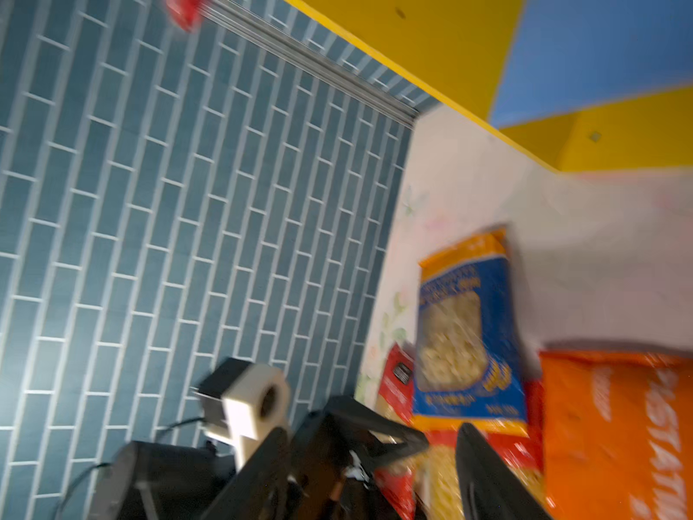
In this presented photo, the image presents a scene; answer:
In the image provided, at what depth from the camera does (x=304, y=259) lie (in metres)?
0.724

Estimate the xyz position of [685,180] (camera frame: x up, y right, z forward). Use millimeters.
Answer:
(71, 321, 257)

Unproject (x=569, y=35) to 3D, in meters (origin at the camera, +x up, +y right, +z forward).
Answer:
(0.183, 0.194, 0.249)

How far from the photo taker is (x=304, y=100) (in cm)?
70.1

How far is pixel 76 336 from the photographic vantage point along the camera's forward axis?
571 mm

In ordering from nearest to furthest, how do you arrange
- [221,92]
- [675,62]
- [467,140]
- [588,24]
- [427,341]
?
[675,62] < [588,24] < [427,341] < [467,140] < [221,92]

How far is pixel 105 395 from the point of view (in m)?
0.593

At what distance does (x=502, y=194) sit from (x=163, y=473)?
49.8cm

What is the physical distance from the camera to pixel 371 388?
663mm

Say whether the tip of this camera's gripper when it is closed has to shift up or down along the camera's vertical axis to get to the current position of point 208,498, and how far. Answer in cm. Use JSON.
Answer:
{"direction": "down", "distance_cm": 10.8}

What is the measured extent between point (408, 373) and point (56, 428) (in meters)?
0.651

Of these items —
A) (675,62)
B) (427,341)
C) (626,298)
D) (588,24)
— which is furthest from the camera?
(427,341)

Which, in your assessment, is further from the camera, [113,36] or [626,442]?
[113,36]

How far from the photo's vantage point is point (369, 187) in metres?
0.776

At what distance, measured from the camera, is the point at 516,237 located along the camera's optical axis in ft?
1.334

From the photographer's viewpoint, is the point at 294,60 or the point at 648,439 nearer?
the point at 648,439

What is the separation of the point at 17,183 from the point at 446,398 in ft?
2.460

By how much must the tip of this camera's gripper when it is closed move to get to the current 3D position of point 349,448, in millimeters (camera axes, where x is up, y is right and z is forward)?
(-89, -3, 140)

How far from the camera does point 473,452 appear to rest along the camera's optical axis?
71 mm

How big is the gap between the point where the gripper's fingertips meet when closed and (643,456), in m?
0.275

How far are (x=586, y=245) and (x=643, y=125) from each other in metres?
0.125

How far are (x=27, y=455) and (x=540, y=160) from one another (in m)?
0.945

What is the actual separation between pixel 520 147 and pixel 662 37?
15.1 cm

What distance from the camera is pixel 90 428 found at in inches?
23.15

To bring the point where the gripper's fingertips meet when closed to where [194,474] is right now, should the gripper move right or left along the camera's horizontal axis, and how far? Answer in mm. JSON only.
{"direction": "left", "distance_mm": 114}

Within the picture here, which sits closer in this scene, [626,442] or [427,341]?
[626,442]

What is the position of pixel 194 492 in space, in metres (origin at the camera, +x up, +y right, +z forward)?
(-0.152, -0.106, 0.207)
